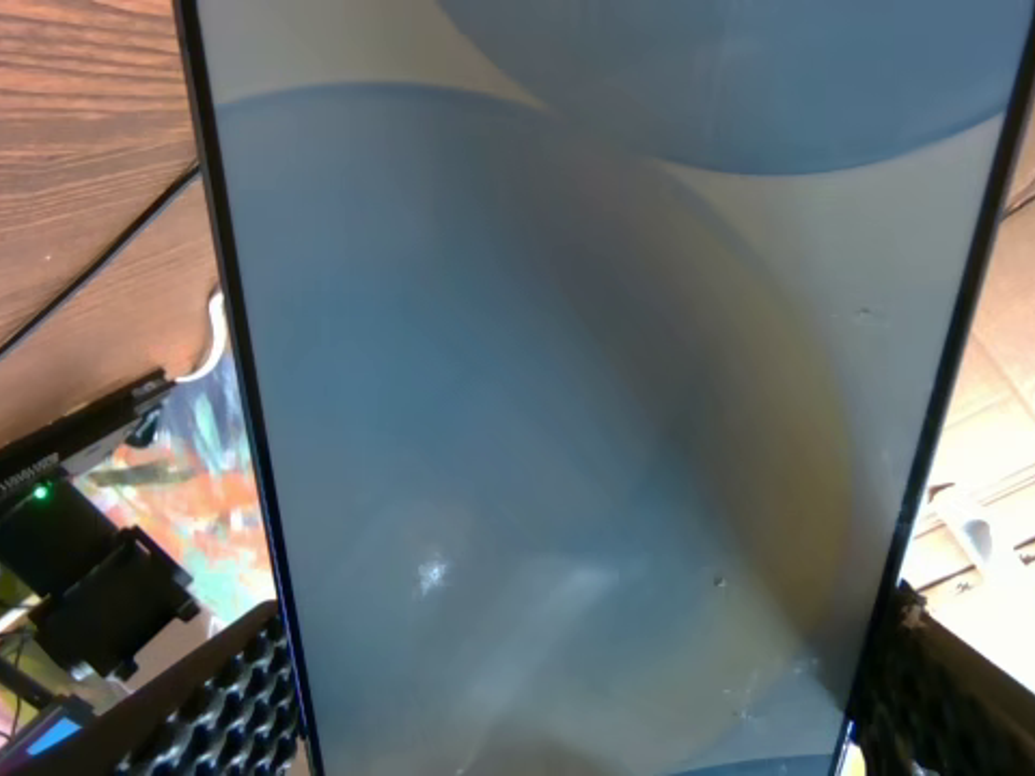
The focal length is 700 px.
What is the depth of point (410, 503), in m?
0.078
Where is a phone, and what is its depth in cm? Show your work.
Pixel: (604, 218)
Endpoints: (242, 387), (949, 387)
Size in pixels = 949 - 242 = 707 px
Actual size ≈ 7.3 cm
Distance = focal length × actual size / size in pixels = 700 × 7.3 / 707 = 7.2 cm
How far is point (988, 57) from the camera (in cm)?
6.0
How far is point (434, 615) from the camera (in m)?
0.084
